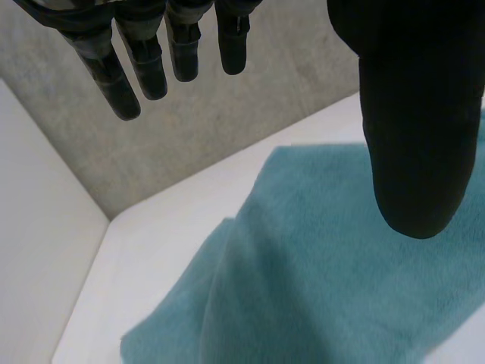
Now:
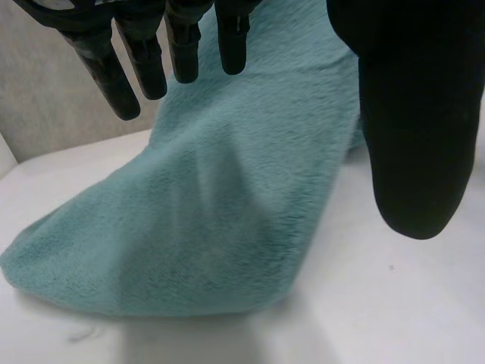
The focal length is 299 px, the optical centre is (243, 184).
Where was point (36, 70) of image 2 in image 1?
[110, 136]
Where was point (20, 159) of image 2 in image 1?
[111, 217]
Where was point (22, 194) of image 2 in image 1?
[130, 252]
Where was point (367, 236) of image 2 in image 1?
out of view
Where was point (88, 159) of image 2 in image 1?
[172, 206]
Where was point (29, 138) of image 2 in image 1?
[114, 196]
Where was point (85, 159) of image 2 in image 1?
[169, 206]
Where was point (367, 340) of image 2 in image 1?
out of view
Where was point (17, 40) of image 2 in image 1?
[92, 114]
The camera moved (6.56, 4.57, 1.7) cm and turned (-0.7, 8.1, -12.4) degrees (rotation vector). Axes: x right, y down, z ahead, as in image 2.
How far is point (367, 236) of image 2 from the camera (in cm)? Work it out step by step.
Same point in image 1: out of view, so can't triangulate
Depth by eye ≈ 25.6 cm
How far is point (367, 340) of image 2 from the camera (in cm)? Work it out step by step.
Same point in image 1: out of view, so can't triangulate
Depth by eye ≈ 18.0 cm
